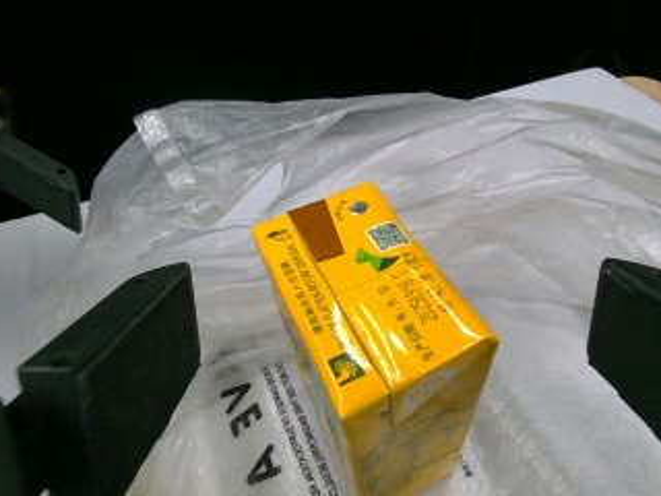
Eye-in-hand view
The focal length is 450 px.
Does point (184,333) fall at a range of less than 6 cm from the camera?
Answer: no
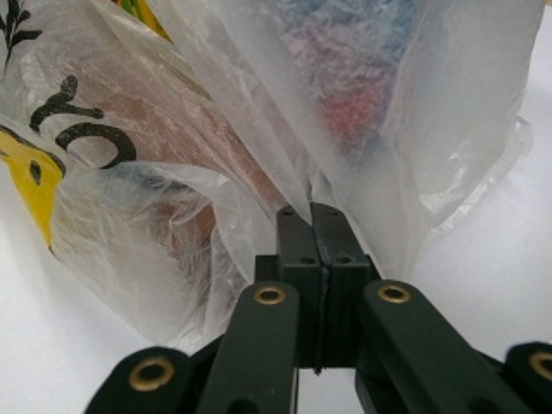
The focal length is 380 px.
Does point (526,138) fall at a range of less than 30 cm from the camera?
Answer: yes
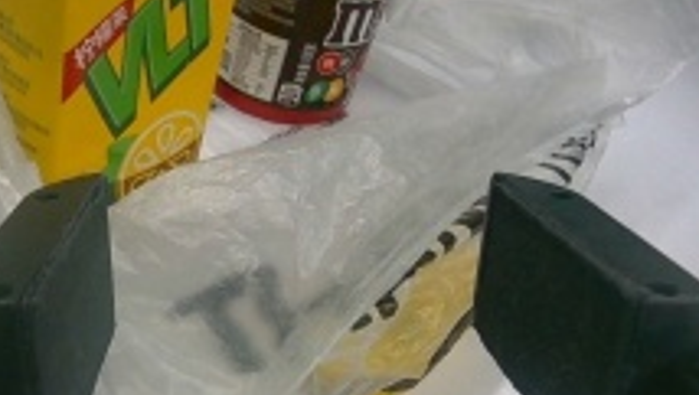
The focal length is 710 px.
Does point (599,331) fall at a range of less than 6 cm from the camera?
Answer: no
